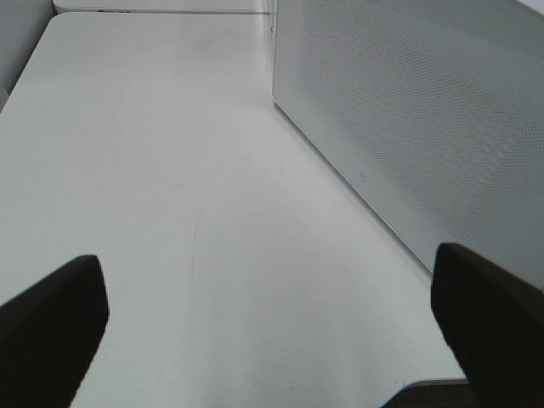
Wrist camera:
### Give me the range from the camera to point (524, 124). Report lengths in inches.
I'd estimate 9.8 in.

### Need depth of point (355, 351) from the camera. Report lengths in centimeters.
The depth is 33.3 cm.

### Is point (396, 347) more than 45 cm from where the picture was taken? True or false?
false

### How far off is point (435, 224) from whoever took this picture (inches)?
13.8 in.

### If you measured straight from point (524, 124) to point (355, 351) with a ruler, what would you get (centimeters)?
Best guess: 20.4 cm.

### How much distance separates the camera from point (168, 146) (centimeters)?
Estimated at 48.6 cm.

